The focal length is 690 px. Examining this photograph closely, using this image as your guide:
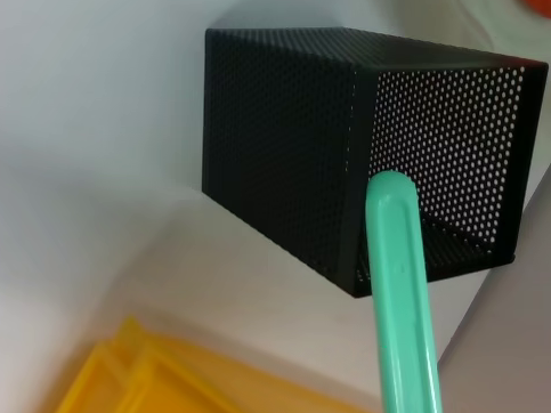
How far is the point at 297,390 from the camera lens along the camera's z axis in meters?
0.37

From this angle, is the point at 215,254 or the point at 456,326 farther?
the point at 456,326

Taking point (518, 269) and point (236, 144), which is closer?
point (236, 144)

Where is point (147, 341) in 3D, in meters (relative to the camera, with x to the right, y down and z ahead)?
(-0.045, 0.048, 0.245)

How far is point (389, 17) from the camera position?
12.60 inches

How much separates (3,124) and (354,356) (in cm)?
22.6

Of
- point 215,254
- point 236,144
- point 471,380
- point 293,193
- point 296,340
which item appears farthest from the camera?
point 471,380

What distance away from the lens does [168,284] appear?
1.003 feet

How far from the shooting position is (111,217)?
0.920ft

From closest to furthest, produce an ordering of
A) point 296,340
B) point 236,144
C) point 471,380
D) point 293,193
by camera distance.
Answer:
point 293,193 → point 236,144 → point 296,340 → point 471,380

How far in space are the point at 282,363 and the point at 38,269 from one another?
0.14 m

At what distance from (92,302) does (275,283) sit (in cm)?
9.1

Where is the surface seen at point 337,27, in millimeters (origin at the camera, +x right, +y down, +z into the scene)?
(27, -79, 304)

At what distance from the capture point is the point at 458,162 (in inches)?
10.07

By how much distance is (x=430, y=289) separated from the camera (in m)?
0.40

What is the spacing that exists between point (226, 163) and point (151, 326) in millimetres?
86

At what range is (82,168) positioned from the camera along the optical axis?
267 millimetres

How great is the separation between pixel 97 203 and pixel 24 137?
4.0 centimetres

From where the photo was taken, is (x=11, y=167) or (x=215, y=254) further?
(x=215, y=254)

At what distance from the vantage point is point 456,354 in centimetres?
42.3

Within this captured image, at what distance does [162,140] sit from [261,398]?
5.88 inches

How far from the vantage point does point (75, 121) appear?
0.26 m

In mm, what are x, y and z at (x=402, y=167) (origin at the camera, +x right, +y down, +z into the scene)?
(51, -16, 281)
